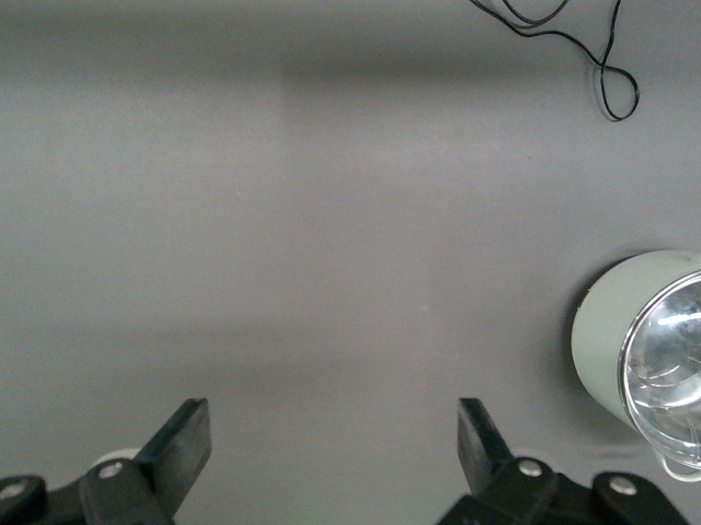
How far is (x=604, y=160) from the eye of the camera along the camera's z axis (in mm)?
581

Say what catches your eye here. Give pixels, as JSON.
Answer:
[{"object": "black cable", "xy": [608, 71]}, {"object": "glass lid", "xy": [635, 340]}]

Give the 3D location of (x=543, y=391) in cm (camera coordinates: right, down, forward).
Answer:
(28.4, 19.0, 62.9)

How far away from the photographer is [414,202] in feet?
1.94

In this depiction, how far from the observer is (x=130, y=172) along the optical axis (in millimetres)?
589

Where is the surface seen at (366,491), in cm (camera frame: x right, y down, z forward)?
(2.0, 35.5, 65.6)

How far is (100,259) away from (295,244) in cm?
28.4

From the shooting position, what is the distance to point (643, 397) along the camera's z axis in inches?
22.22

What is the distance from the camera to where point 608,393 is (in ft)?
1.72

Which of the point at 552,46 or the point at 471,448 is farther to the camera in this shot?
the point at 552,46

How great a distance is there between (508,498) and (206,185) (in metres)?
0.57

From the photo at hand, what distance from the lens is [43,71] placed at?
57.1cm

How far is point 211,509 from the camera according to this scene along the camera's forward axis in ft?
2.17

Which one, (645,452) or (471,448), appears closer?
(471,448)

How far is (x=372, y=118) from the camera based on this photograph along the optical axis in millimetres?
576

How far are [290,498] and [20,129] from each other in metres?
0.67

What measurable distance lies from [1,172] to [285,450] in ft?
1.88
